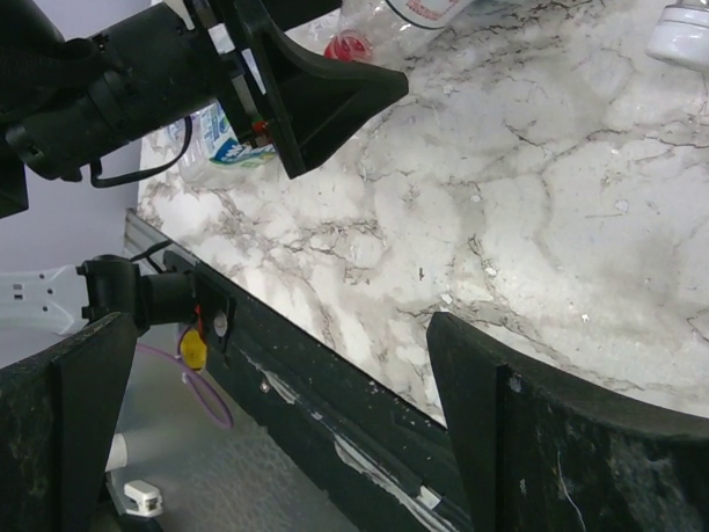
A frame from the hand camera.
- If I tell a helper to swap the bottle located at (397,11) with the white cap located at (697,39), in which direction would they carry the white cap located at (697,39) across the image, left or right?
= left
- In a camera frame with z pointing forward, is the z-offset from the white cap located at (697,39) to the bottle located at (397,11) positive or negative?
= positive
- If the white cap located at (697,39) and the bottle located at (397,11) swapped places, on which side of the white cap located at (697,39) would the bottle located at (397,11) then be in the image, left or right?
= right
